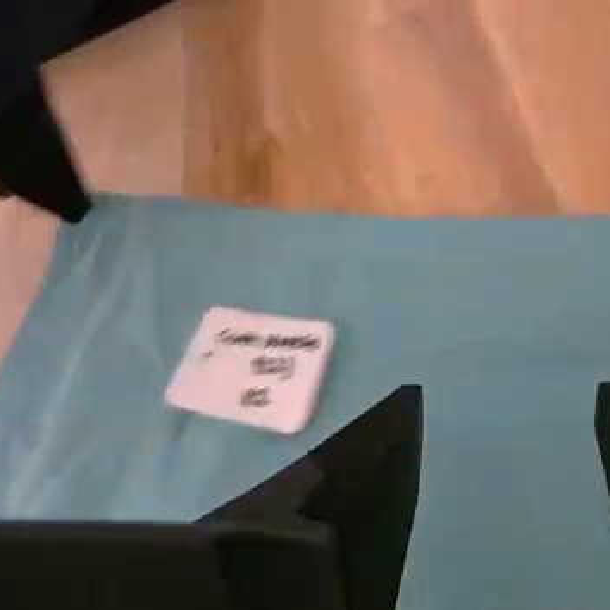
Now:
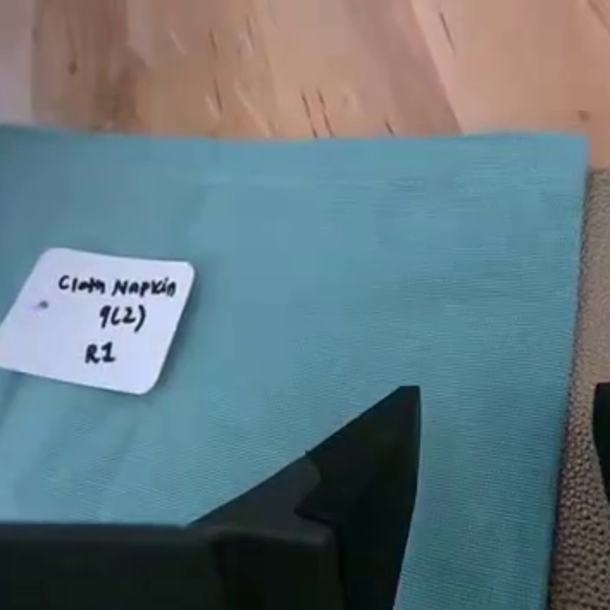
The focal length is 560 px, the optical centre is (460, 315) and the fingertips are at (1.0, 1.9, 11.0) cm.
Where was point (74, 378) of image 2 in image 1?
[237, 417]
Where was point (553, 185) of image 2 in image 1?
out of view
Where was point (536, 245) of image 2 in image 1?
out of view
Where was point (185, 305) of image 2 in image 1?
[328, 357]
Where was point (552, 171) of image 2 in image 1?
out of view
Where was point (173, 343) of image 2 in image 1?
[319, 390]
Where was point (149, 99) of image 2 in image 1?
[283, 175]
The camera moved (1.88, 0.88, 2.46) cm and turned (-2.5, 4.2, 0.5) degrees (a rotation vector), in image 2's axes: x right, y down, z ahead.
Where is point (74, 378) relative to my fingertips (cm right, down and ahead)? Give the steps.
Match in image 1: (237, 417)
Lens distortion: small
With the camera's turn undone = (237, 417) rotated by (2.5, -4.2, -0.5) degrees = (191, 397)
Shift in x = 191 - 74 = 117 px
Pixels from centre = 191 - 460 = -269 px
Depth = (focal length * move right - pixels from centre * move ahead) / shift = (560 * 1.88 - (-269) * 2.46) / 117 = (1052.8 - (-661.74)) / 117 = 1714.54 / 117 = 14.7 cm
Right of the camera = (x - centre x) * depth / focal length = (74 - 460) * 14.7 / 560 = -10.1 cm
Down from the camera = (y - centre y) * depth / focal length = (378 - 315) * 14.7 / 560 = 1.7 cm
From the fingertips = (right, down, depth) - fingertips = (-10.1, 1.7, 14.7) - (1.0, 1.9, 11.0) = (-11.1, -0.2, 3.7) cm
Is that point where the fingertips would close? no
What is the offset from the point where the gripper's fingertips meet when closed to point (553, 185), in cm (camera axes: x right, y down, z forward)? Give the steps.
Match in image 1: out of view, so can't triangulate
Depth ≈ 13.8 cm
Right of the camera = (x - centre x) * depth / focal length = (553 - 460) * 13.8 / 560 = 2.3 cm
Down from the camera = (y - centre y) * depth / focal length = (185 - 315) * 13.8 / 560 = -3.2 cm
From the fingertips = (right, down, depth) - fingertips = (2.3, -3.2, 13.8) - (1.0, 1.9, 11.0) = (1.3, -5.1, 2.8) cm
Is that point where the fingertips would close? no
